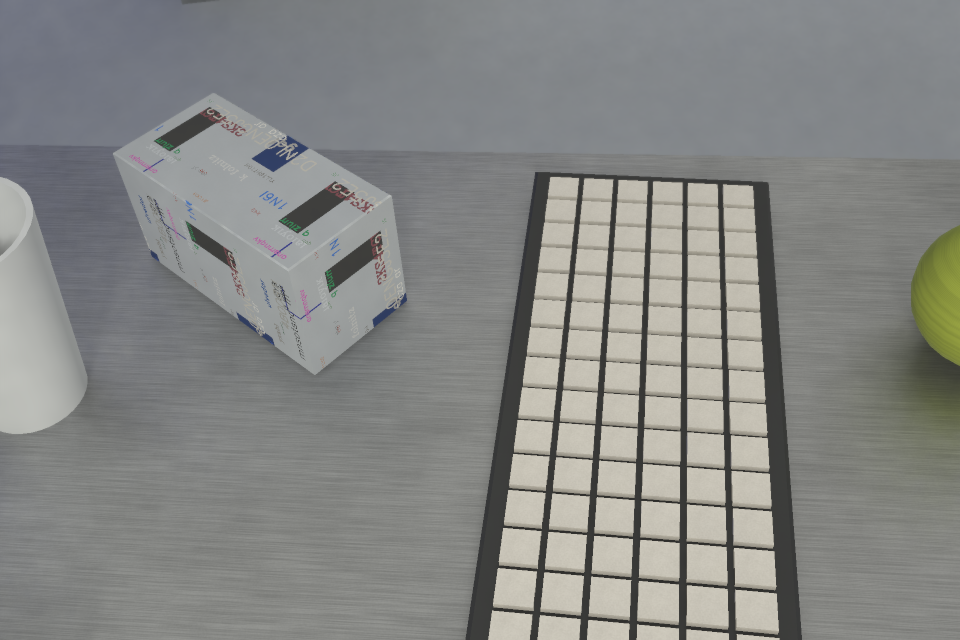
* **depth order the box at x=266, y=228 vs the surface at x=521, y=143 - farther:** surface at x=521, y=143
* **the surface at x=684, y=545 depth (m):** 0.447
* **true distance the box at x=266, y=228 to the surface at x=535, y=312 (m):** 0.137
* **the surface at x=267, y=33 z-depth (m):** 2.247
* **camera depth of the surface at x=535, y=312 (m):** 0.536
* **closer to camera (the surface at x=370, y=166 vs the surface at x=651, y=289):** surface at x=651, y=289
